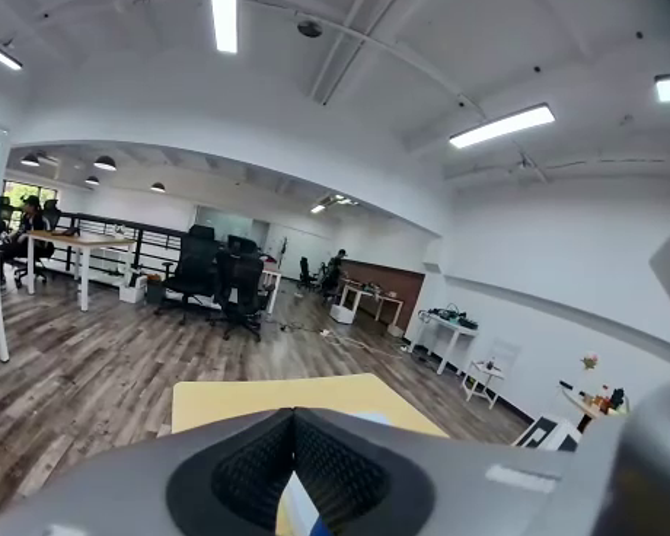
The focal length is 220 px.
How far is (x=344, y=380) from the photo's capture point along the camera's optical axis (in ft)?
1.904

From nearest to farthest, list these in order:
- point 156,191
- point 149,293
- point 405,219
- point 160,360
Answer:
point 160,360 → point 149,293 → point 405,219 → point 156,191

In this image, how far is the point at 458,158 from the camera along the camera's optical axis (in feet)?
11.928

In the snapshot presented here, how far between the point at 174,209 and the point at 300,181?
12.381 feet

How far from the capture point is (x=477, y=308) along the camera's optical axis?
3.401m

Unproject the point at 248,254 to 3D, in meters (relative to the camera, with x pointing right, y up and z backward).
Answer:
(-0.797, 0.144, -1.941)

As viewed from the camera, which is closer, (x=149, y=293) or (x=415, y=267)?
(x=149, y=293)

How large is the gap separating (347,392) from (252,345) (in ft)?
6.335

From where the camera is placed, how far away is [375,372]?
2.497 metres

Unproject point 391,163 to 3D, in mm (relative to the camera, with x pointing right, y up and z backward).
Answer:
(986, 1794, -3719)

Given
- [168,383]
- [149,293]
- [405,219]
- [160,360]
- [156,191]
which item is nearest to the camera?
[168,383]

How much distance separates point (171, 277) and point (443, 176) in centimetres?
491.1

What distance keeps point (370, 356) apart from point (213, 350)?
2147 millimetres

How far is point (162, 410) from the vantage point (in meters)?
0.872

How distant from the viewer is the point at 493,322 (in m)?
3.074

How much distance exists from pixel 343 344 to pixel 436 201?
316.4 centimetres

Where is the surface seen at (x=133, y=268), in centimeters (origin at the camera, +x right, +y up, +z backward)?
(-276.2, 9.1, -229.1)

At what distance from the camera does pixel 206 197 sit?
4.811m

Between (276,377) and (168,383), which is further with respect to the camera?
(276,377)

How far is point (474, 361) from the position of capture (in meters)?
2.581

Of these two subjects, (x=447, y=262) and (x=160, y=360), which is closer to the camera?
(x=160, y=360)

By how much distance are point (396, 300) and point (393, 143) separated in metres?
3.239

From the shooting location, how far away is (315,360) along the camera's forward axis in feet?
7.583
